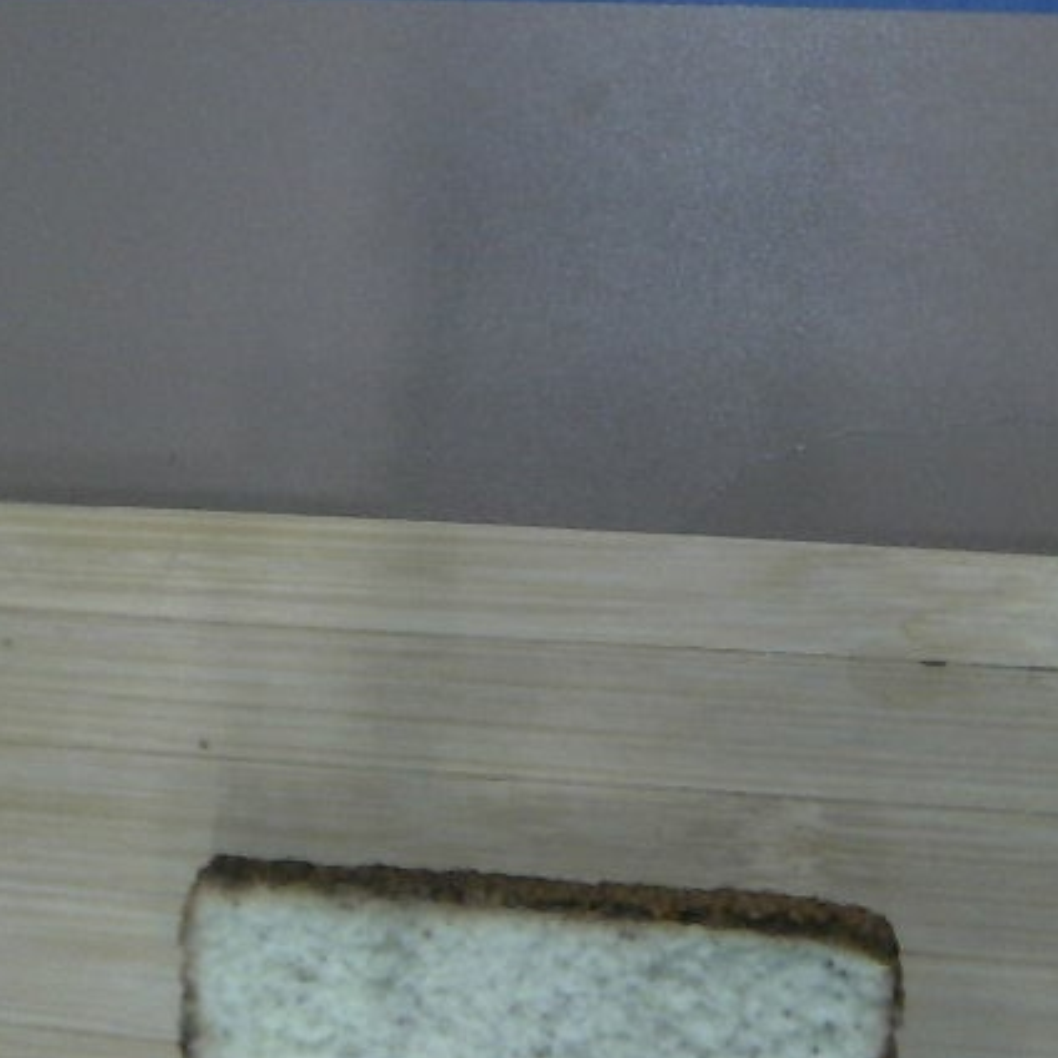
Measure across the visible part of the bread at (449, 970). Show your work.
Real size ≈ 10.6 cm
Opposite edges: (185, 970), (899, 970)
Size in pixels = 899 - 185 = 714 px
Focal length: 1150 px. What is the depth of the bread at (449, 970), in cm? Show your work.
Depth = focal length * real size / size in pixels = 1150 * 10.6 / 714 = 17.1 cm
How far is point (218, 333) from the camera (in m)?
0.227
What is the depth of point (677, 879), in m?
0.182
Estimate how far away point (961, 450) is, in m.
0.211
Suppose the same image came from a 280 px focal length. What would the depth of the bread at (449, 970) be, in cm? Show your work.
Depth = focal length * real size / size in pixels = 280 * 10.6 / 714 = 4.2 cm
